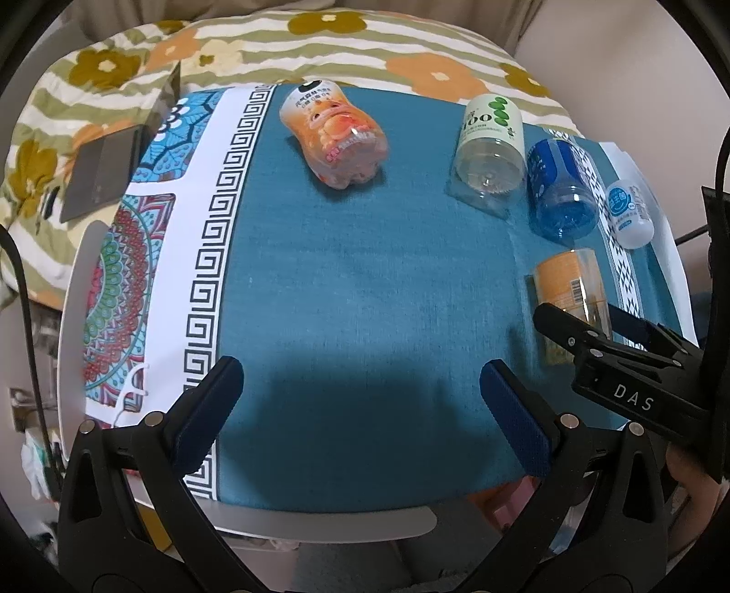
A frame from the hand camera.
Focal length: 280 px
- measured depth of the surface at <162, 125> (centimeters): 21.9
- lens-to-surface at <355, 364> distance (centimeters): 17.4
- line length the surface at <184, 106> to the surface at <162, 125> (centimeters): 3.7
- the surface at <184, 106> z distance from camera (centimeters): 23.4
